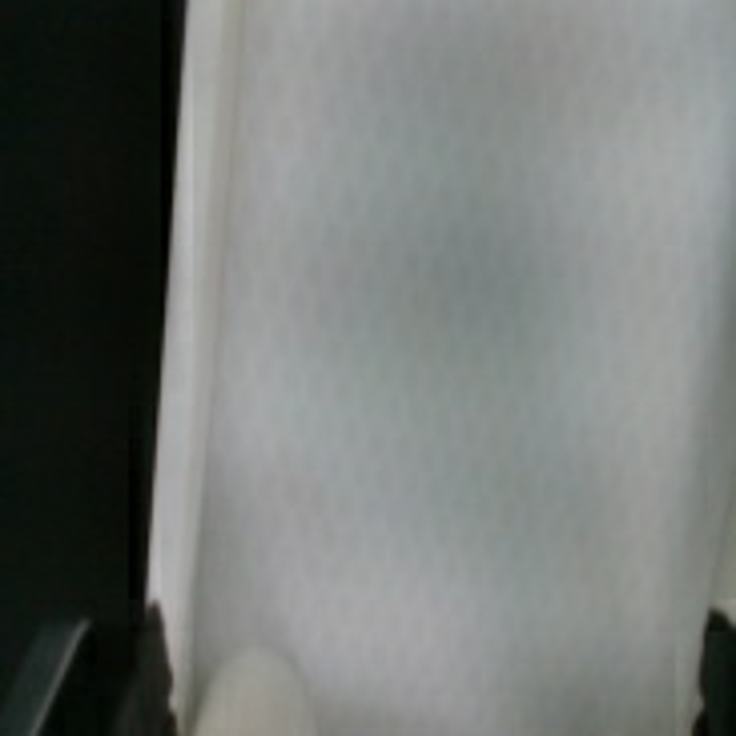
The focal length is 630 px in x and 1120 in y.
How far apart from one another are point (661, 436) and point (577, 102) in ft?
0.183

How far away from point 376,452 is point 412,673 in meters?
0.038

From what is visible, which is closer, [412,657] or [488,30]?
[488,30]

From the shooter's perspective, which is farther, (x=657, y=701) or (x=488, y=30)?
(x=657, y=701)

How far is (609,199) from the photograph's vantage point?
6.22 inches

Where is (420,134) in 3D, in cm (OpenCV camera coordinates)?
(1.3, -3.2, 15.4)

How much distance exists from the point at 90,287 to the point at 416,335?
0.081 meters

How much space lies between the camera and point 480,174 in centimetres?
15.6

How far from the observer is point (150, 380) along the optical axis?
0.163 metres

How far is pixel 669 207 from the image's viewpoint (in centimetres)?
15.8

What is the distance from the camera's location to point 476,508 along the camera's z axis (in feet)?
0.559

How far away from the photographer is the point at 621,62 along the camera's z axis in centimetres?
15.3

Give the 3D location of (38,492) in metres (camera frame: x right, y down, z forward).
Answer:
(-0.084, 0.018, 0.167)

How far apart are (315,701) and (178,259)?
0.252 feet

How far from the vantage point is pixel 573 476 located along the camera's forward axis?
0.556 feet

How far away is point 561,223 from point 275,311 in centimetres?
7.3

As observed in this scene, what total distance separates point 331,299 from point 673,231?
88mm

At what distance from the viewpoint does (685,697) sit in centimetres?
17.9

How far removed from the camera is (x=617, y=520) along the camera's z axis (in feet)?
0.562

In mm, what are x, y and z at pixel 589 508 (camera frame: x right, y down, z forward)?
(60, 21, 171)
